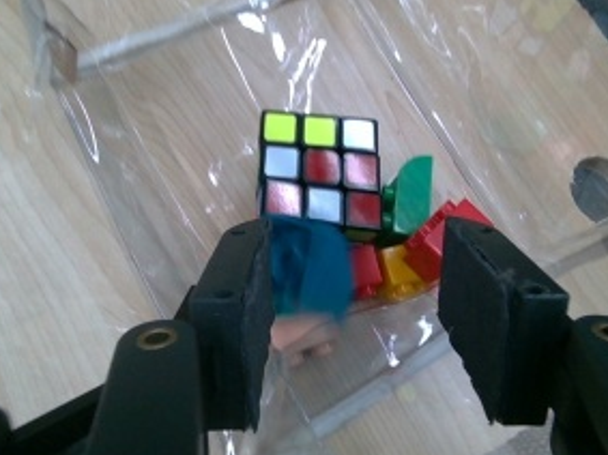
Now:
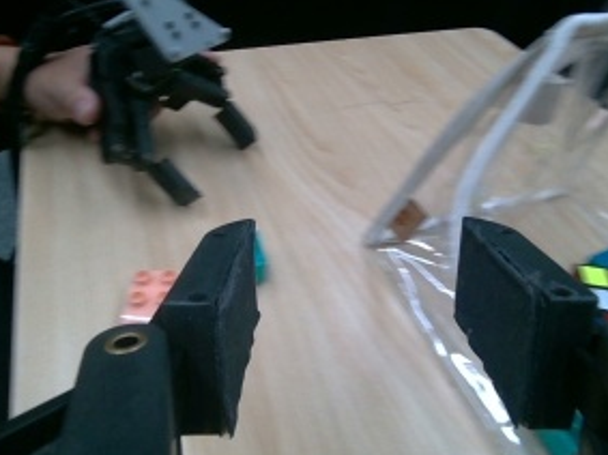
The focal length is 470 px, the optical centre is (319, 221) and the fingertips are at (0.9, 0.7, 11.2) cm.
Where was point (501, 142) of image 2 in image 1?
out of view
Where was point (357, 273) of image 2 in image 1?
[31, 126]
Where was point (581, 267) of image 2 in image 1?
[267, 115]
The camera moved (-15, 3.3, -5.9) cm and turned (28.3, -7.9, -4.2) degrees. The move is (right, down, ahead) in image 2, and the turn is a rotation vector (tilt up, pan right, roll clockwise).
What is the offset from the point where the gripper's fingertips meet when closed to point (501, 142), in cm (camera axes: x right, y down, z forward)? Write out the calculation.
Match in image 1: out of view, so can't triangulate
Depth: about 15.1 cm
Right of the camera = (x - centre x) * depth / focal length = (501 - 319) * 15.1 / 470 = 5.8 cm
Down from the camera = (y - centre y) * depth / focal length = (142 - 221) * 15.1 / 470 = -2.5 cm
Offset = (right, down, depth) - fingertips = (5.8, -2.5, 15.1) - (0.9, 0.7, 11.2) = (4.9, -3.2, 3.9) cm
If I closed now, would that point be between the fingertips? no
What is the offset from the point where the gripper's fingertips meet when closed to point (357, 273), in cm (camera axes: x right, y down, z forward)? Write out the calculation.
Match in image 1: (31, 126)
Lens distortion: small
Without the rotation = (31, 126) rotated by (-28.3, 7.9, 4.2) degrees = (110, 344)
Parallax in x = 110 - 357 = -247 px
Pixels from centre = 110 - 319 = -209 px
Depth = (focal length * move right - pixels from centre * move ahead) / parallax = (470 * (-15) - (-209) * (-5.9)) / (-247) = (-7050 - 1233.1) / (-247) = -8283.1 / (-247) = 33.5 cm
Right of the camera = (x - centre x) * depth / focal length = (357 - 319) * 33.5 / 470 = 2.7 cm
Down from the camera = (y - centre y) * depth / focal length = (273 - 221) * 33.5 / 470 = 3.7 cm
Offset = (right, down, depth) - fingertips = (2.7, 3.7, 33.5) - (0.9, 0.7, 11.2) = (1.8, 3.0, 22.3) cm
If I closed now, would that point be between the fingertips? no
